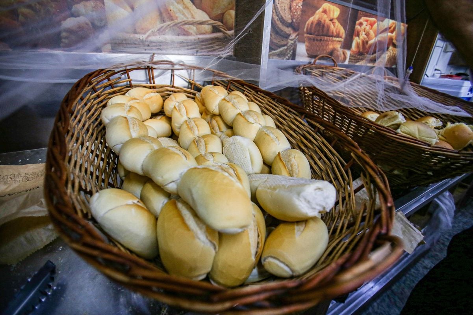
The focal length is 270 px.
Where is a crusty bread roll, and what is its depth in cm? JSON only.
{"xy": [293, 197], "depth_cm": 36.5}
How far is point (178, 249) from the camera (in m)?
0.322
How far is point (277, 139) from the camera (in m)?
0.536
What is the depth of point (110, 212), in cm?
33.9
